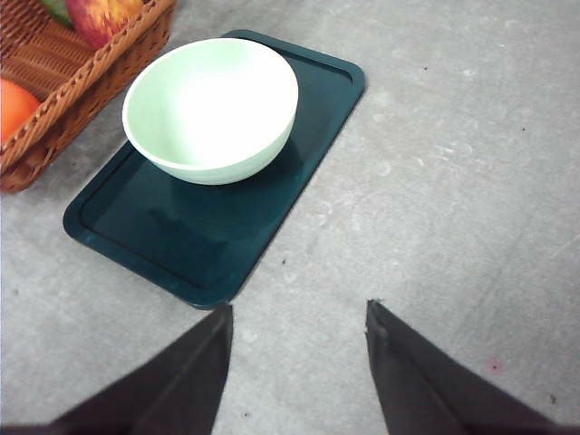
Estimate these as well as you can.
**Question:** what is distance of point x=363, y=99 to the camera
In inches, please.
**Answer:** 15.1 in from the camera.

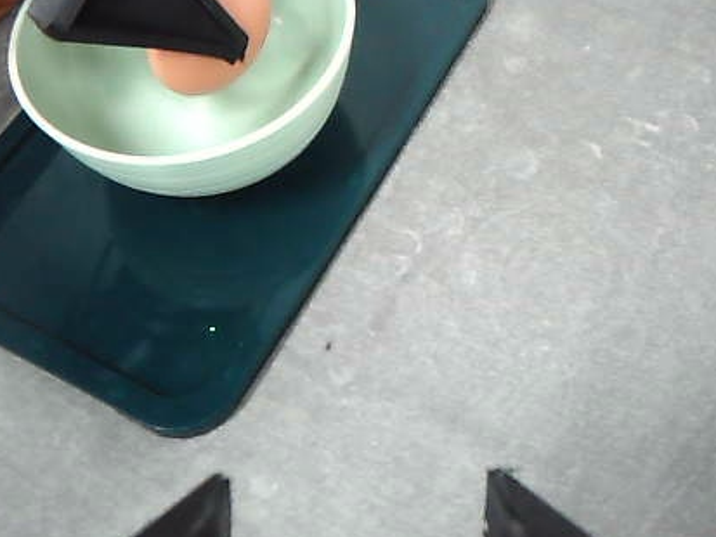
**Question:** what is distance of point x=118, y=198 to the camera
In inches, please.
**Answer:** 13.4 in from the camera.

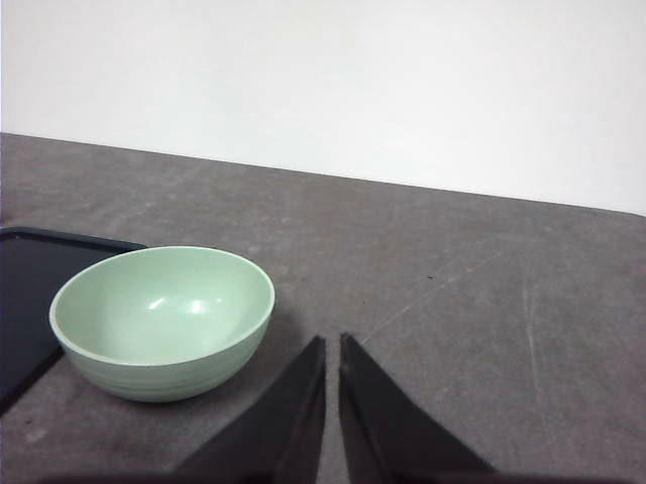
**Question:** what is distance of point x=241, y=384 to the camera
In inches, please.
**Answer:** 12.3 in from the camera.

